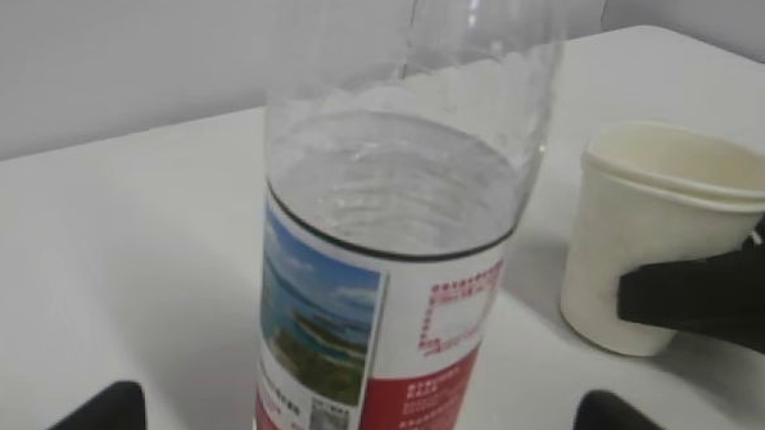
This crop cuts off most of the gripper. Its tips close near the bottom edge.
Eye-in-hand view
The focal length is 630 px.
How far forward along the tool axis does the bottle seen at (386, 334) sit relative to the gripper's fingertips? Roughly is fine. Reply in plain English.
The approach-axis offset between the TCP and the bottle seen at (386, 334) is 2 centimeters.
